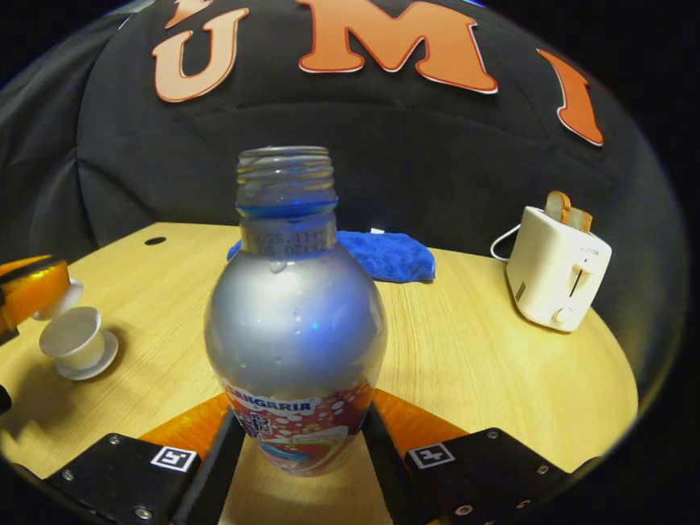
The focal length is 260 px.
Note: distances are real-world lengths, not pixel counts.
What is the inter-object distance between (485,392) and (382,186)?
0.363m

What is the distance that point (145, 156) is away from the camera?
0.385 metres

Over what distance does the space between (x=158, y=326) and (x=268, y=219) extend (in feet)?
0.792

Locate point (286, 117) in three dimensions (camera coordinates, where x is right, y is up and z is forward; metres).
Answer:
(-0.092, 0.280, 0.362)

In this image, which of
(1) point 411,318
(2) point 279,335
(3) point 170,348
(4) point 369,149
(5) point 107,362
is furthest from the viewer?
(4) point 369,149

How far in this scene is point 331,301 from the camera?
6.7 centimetres

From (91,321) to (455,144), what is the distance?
538 mm

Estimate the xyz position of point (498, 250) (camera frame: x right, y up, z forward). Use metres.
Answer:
(0.297, 0.031, 0.448)

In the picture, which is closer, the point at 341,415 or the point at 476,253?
the point at 341,415

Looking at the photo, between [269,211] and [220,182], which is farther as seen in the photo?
[220,182]

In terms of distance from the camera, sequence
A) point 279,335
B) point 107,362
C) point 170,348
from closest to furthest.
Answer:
point 279,335, point 107,362, point 170,348

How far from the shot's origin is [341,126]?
36.3cm

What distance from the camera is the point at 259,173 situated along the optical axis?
62mm

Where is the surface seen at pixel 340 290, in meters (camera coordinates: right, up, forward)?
(-0.003, -0.009, 0.071)

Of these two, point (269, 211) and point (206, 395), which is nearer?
point (269, 211)

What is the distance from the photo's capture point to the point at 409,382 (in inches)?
7.51

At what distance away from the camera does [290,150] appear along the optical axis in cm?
6.3

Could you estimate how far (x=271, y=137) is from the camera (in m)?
0.383

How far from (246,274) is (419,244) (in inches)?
13.65

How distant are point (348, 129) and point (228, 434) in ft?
1.436

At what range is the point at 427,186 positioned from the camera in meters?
0.402

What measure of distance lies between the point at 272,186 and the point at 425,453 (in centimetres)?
10.8

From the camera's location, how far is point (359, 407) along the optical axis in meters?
0.083
